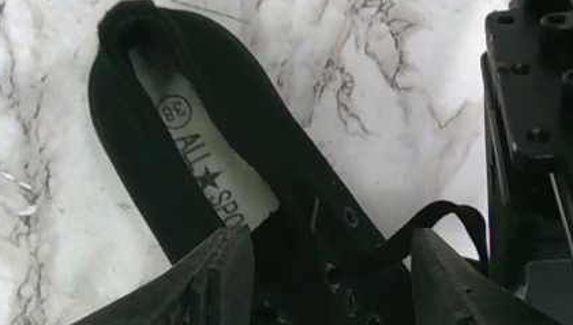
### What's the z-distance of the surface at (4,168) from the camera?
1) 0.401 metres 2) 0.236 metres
2)

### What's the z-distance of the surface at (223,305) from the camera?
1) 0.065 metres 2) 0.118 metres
2)

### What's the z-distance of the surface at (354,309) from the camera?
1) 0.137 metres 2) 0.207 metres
2)

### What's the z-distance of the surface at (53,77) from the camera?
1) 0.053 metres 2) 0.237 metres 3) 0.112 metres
2)

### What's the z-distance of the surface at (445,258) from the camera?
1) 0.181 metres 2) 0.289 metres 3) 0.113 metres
3)

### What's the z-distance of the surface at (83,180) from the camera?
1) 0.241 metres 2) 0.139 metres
1)

